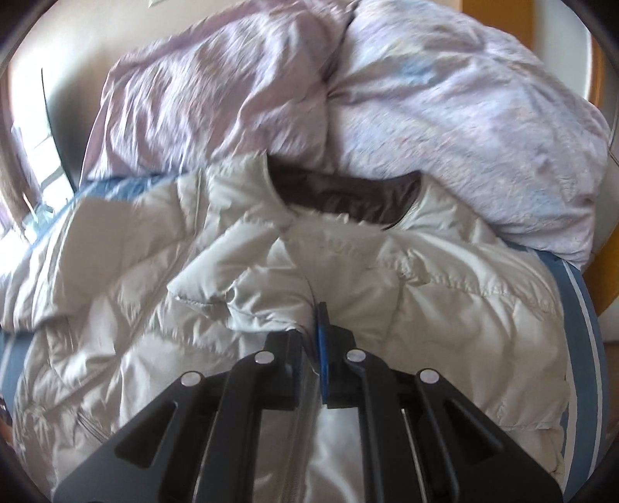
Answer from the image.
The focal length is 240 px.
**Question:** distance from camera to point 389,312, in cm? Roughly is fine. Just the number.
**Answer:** 15

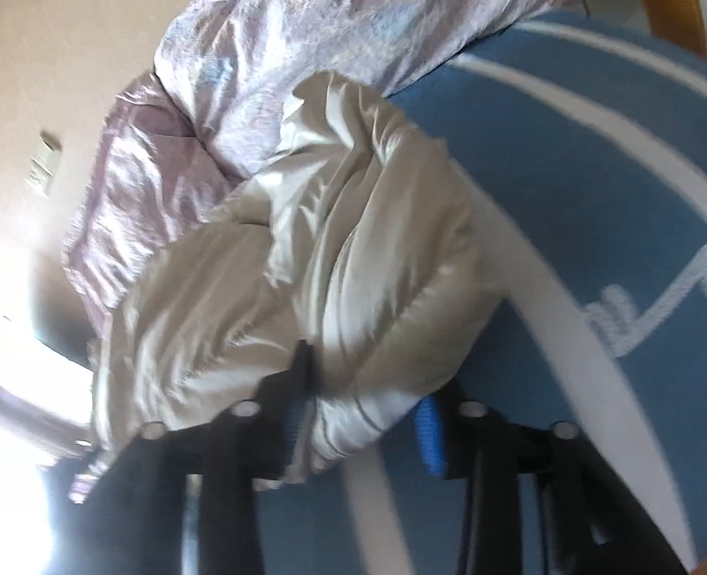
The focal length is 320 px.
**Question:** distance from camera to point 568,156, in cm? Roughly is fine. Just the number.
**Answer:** 16

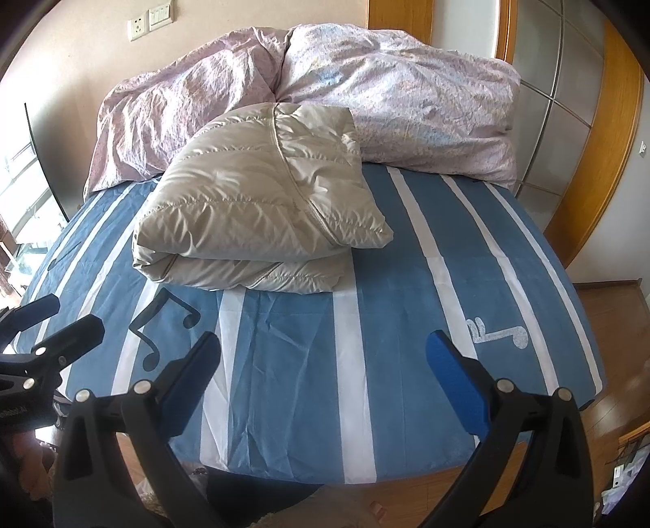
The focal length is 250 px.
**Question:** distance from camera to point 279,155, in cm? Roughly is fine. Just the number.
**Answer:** 27

